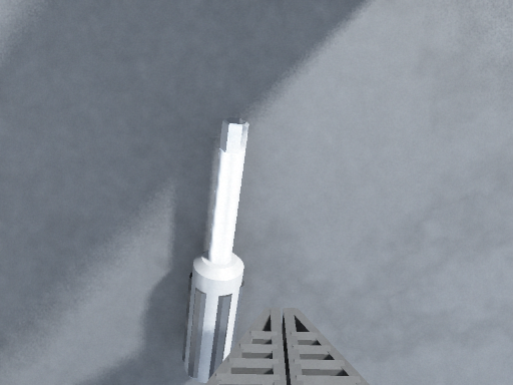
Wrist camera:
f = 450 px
Q: Q: in the gripper's own frame, how should the end effector translate to align with the screwdriver? Tell me briefly.
A: Roughly 0.02 m to the left and 0.01 m up.
Q: Would the gripper still be short of the surface at (468, 88) after advancing 0.02 m in the direction it points? Reply YES or NO.
A: YES
Q: How far sideways must you move the gripper to be aligned with the surface at (468, 88)? Tell me briefly.
A: I'd say 0.06 m to the right.
Q: Along the approach axis only, how far from the fingertips to the screwdriver? Tell me briefly.
A: 0.02 m forward.
Q: Check the distance from my fingertips to the surface at (385, 144). Tell me briefly.
A: About 0.07 m.
Q: Based on the hand-eye camera, up or down to aim at the surface at (468, 88)? Tell me briefly.
A: Up, in the camera frame.
